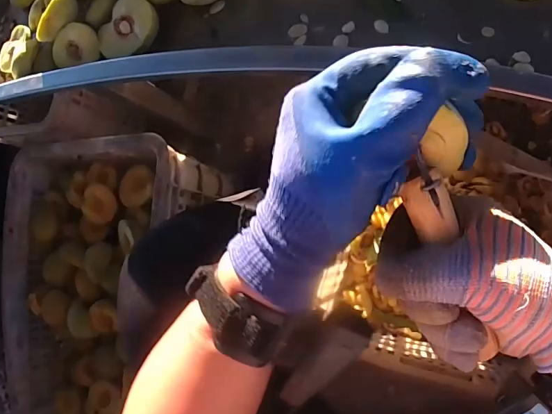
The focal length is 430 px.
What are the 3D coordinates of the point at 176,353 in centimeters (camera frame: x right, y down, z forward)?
(-6.2, 8.4, 24.1)

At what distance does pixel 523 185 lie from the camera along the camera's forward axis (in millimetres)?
612

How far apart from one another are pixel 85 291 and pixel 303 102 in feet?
1.92

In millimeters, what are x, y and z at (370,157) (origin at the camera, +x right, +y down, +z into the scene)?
(39, -21, 177)

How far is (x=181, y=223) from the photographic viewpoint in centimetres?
35.1

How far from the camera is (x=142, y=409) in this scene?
0.24 metres

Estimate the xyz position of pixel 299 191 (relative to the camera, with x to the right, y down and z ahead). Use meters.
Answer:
(0.011, -0.007, 0.198)

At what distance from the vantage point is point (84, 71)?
1.279ft

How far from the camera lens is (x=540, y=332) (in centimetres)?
18.0

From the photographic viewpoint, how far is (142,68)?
0.38 m

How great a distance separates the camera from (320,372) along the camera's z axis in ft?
0.79

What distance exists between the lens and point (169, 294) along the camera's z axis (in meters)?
0.30

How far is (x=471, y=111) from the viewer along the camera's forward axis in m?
0.21
